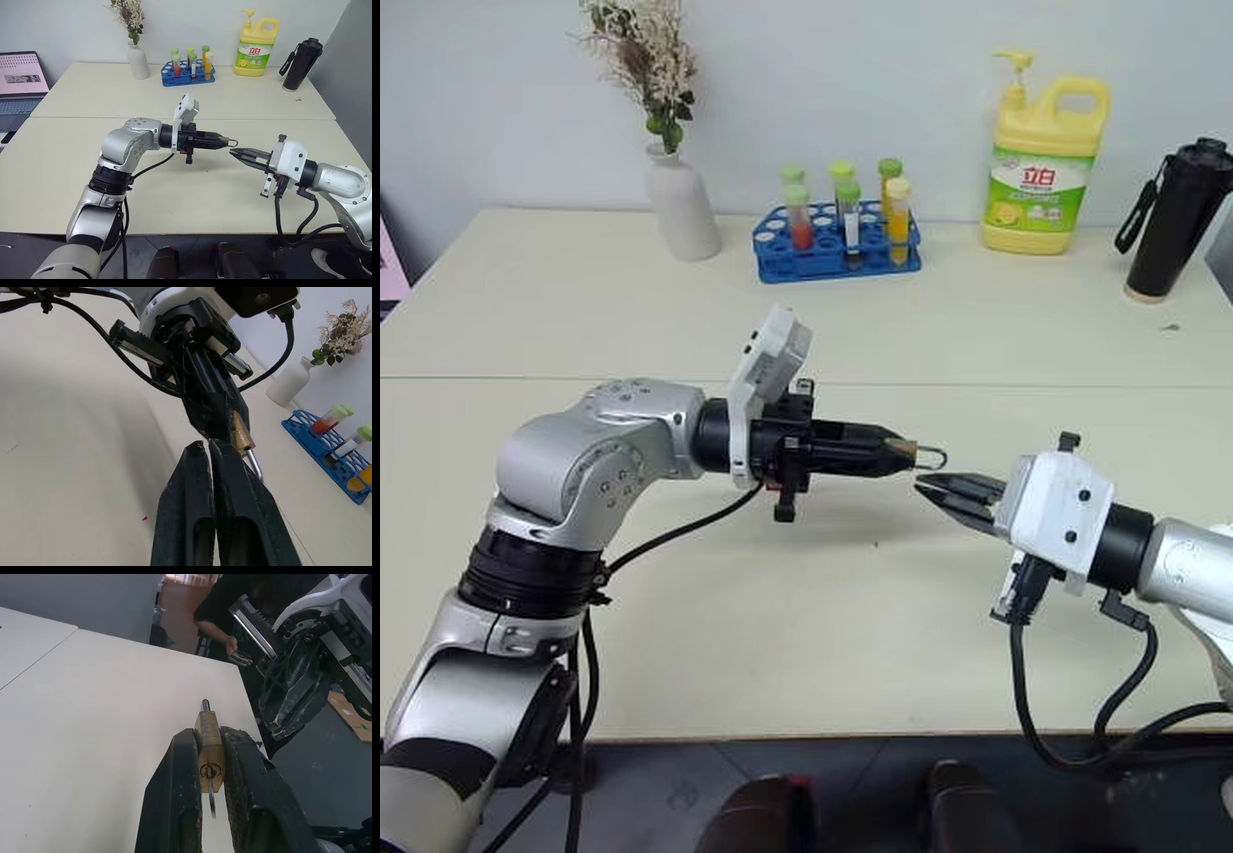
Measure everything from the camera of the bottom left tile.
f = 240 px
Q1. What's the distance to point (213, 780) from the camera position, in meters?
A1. 0.089 m

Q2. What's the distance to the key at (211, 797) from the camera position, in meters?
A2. 0.087 m

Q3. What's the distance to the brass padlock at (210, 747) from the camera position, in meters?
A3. 0.083 m

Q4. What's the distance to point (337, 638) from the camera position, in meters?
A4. 0.134 m

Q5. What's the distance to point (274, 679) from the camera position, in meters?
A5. 0.139 m

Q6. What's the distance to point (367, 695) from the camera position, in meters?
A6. 0.142 m

